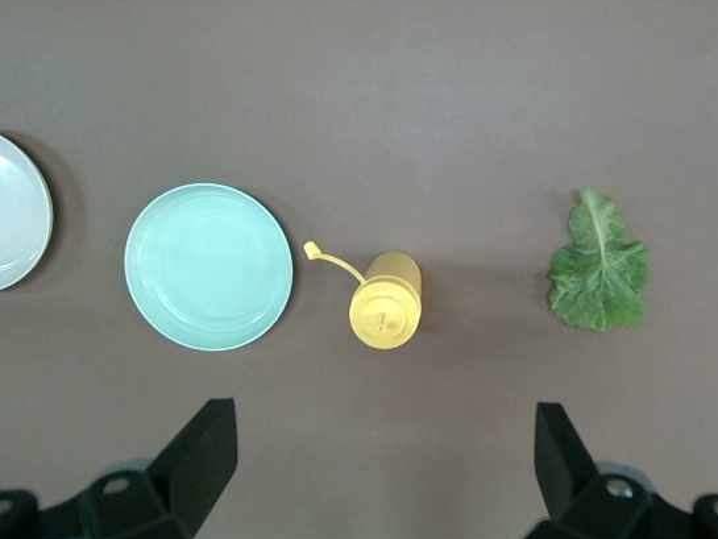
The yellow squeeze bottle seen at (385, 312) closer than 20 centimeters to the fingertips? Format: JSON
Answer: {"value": false}
